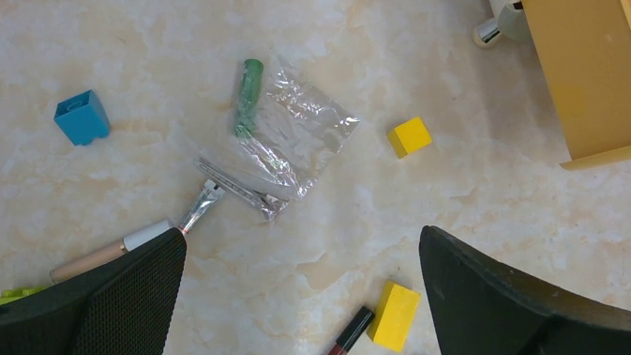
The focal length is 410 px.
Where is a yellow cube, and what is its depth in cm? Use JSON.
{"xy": [410, 137], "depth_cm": 34.4}
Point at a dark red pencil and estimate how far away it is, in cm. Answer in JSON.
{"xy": [363, 319], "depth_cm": 33.6}
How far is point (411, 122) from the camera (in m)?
0.345
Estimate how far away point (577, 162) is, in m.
0.257
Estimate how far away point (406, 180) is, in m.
0.364
